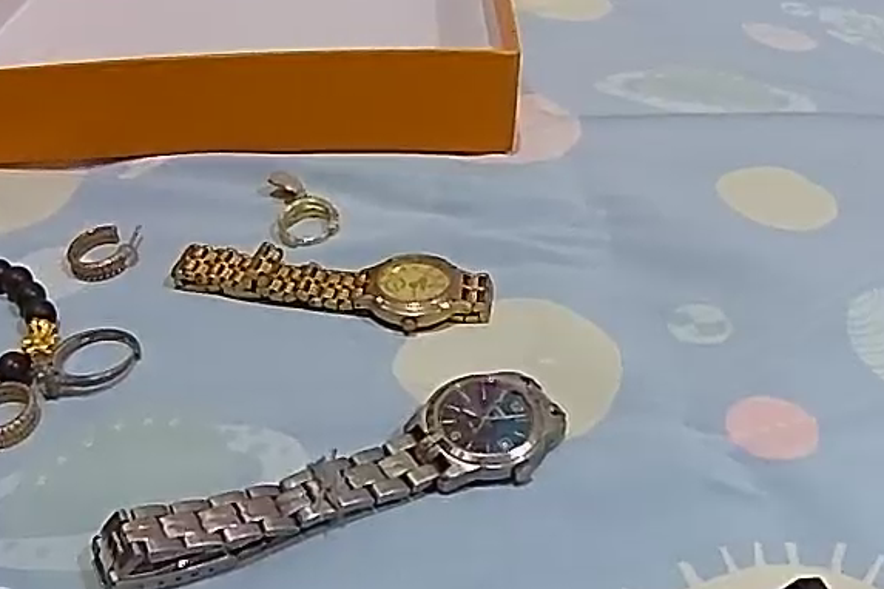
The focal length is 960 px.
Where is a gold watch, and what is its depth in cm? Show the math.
Pixel: (340, 278)
Edge pixels: (168, 280), (492, 299)
Size in the image = √((492 - 168)² + (299 - 280)²) = 325 px
Physical size ≈ 7.8 cm
Distance from the camera = focal length · physical size / size in the image = 960 · 7.8 / 325 = 23.0 cm
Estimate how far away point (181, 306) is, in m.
0.223
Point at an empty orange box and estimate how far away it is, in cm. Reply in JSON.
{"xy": [184, 99], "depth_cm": 26.4}
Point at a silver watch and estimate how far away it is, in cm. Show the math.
Pixel: (340, 488)
Edge pixels: (90, 551), (563, 408)
Size in the image = √((563 - 90)² + (551 - 408)²) = 494 px
Physical size ≈ 9.4 cm
Distance from the camera = focal length · physical size / size in the image = 960 · 9.4 / 494 = 18.3 cm
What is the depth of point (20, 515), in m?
0.175
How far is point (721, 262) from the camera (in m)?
0.231
